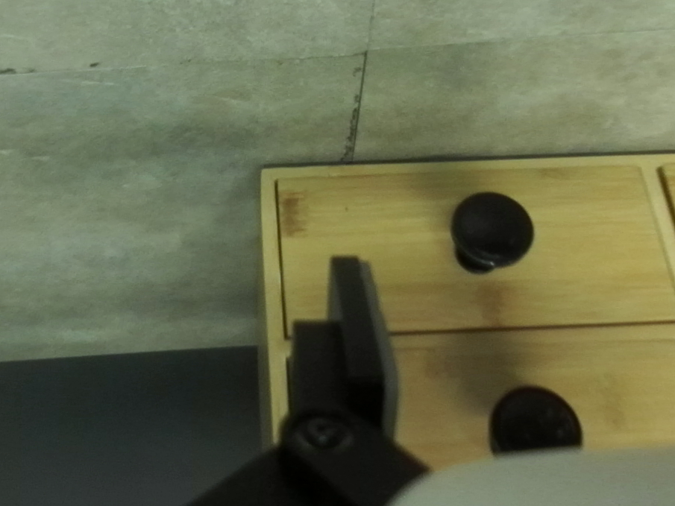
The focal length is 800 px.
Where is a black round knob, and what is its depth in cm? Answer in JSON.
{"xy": [489, 215], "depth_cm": 29.9}
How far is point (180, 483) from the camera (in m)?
0.560
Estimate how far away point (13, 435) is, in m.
0.572
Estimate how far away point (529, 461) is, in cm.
8.0
